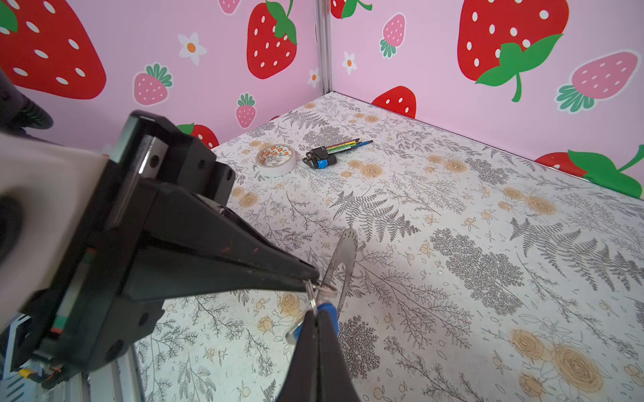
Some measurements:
What's the depth of the tape roll at <275, 170> in this frame? A rough figure will do. Don't use digits.
Forty-nine centimetres.
Can you tell how far the desk at <453, 278> is from the camera? A rough figure will do. Don't use digits.
Thirty-one centimetres.
Pixel <453, 376> is how far from the camera? A rough figure will do. Don't use digits.
Twenty-four centimetres.
Which has more distance from the camera: pixel <392, 47> or pixel <582, 166>?
Pixel <392, 47>.
